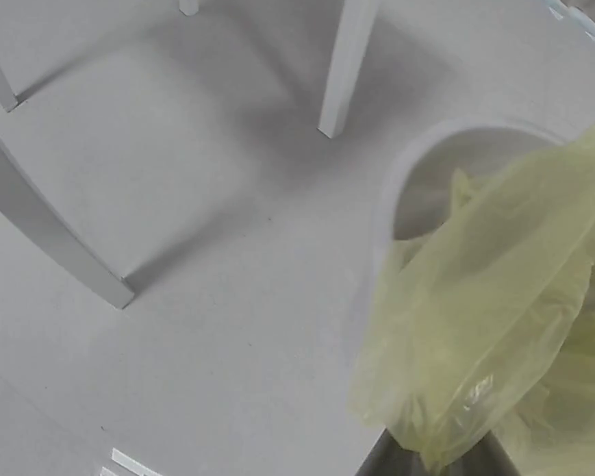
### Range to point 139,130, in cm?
It's about 47.9 cm away.

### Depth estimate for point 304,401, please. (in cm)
About 35.0 cm from the camera.

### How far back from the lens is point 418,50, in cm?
Its depth is about 60.2 cm.

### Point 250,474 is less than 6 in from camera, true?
No

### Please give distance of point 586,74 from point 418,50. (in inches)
approx 20.9 in

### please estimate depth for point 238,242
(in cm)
That's 42.2 cm.

